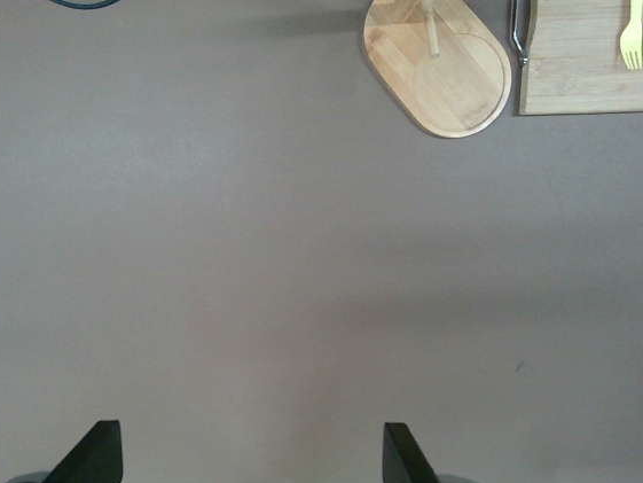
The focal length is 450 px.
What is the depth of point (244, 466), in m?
0.704
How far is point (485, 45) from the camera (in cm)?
56.5
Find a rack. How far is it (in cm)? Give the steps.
Position in the image: (437, 69)
Opposite edges: (392, 95), (480, 22)
Size in pixels = sqrt((480 - 392)^2 + (95 - 22)^2) = 114 px
Actual size ≈ 14.0 cm
Distance from the camera = focal length * actual size / size in pixels = 450 * 14.0 / 114 = 55.3 cm
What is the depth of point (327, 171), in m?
0.610
